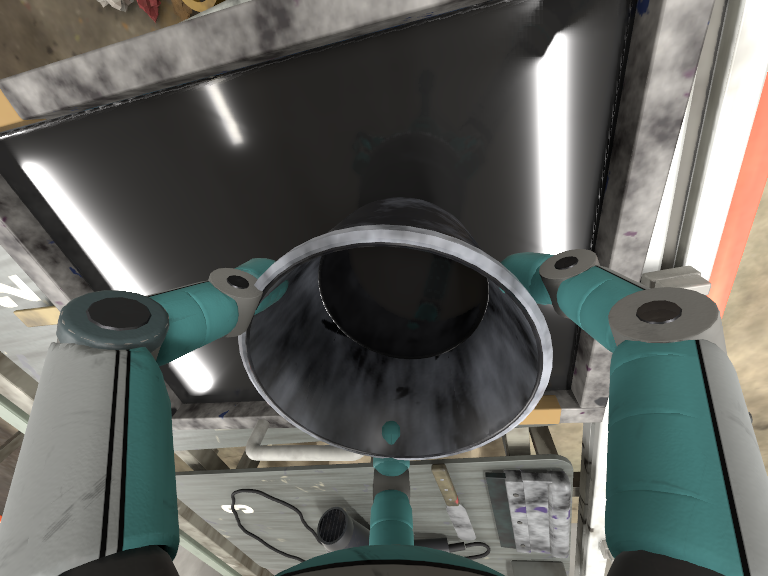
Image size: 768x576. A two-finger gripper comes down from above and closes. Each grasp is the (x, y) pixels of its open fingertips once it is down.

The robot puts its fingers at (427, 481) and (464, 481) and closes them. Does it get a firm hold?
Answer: Yes

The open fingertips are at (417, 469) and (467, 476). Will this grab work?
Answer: Yes

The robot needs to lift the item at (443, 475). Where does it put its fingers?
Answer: [[432, 483], [460, 482]]

